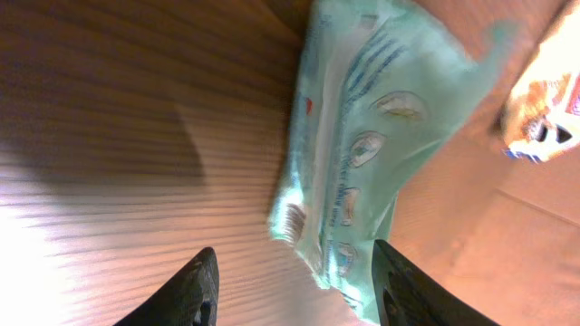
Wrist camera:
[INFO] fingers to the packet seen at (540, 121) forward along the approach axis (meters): 0.22
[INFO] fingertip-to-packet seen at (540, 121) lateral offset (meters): 0.26 right
